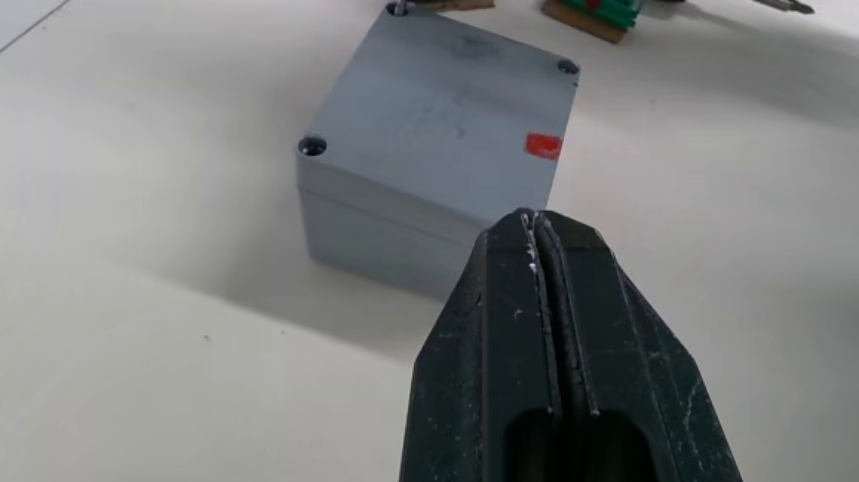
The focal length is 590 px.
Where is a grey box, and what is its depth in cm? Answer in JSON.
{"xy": [417, 156], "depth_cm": 16.1}
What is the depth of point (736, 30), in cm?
33.8
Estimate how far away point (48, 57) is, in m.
0.234
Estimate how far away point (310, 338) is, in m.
0.183
